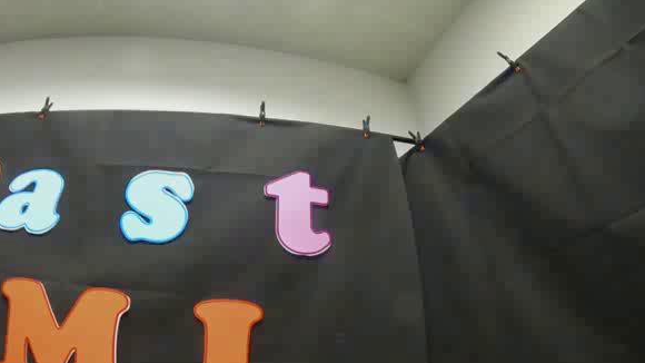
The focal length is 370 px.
which of the spot at (x=328, y=215) and the spot at (x=65, y=352) does the camera see from farther away

The spot at (x=328, y=215).

Depth estimate for the spot at (x=98, y=71), please. Measure in centimeters.

185.7 cm.

what depth is the spot at (x=88, y=66) at
Measure in centimeters.

184.3 cm.

Is the spot at (x=76, y=91) more in the foreground than the spot at (x=525, y=188)? (Y/N)

N.

Is the spot at (x=528, y=81) out past 50 cm from the camera? (Y/N)

Y.

I'd like to know the distance between the spot at (x=525, y=188) and the spot at (x=65, y=352). Measure in centimeters.

117.7 cm.

